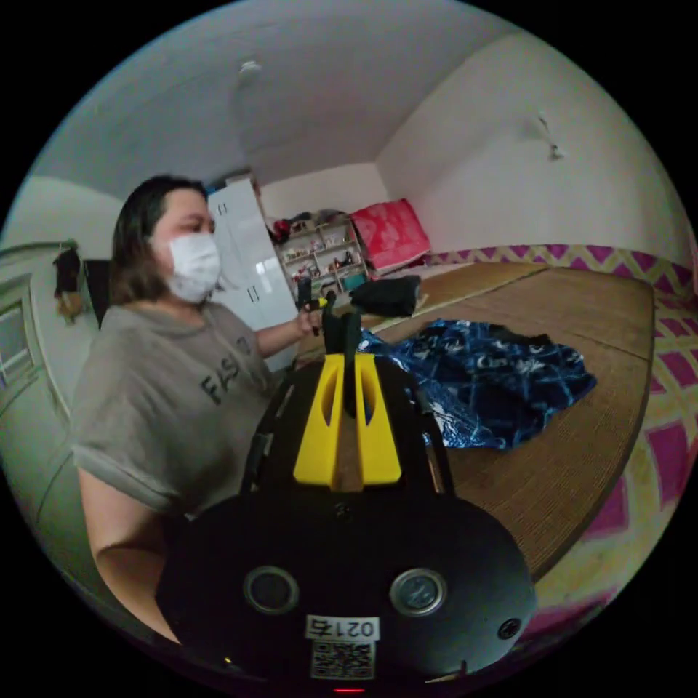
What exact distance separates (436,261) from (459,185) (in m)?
1.285

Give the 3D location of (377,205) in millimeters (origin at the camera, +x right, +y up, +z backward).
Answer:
(410, 2351, -2730)

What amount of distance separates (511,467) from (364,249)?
3.324m

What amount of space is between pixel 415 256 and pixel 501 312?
8.621 feet

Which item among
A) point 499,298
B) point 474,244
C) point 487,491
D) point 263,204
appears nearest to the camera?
point 487,491

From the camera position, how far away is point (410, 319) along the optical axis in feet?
3.133

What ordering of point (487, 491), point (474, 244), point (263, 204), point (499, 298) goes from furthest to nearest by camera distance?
point (263, 204) > point (474, 244) > point (499, 298) > point (487, 491)

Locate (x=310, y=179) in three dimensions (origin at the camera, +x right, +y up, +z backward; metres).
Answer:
(-0.744, 3.123, -2.851)

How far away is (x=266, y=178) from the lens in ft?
8.495

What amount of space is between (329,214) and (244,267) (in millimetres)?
1595

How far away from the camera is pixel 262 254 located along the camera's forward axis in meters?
2.511

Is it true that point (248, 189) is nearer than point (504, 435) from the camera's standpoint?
No

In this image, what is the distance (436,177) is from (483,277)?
179.5 cm

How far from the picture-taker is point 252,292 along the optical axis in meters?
2.621

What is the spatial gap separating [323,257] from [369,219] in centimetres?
97.3

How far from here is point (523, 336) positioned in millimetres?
490

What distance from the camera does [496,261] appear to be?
70.15 inches

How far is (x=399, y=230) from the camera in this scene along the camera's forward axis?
9.222 ft

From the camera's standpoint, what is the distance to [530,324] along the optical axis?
1.771 ft

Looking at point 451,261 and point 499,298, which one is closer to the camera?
point 499,298

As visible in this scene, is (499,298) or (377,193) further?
(377,193)

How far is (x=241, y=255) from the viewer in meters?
2.437

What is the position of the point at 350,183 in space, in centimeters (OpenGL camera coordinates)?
(-1.6, 311.4, -298.6)
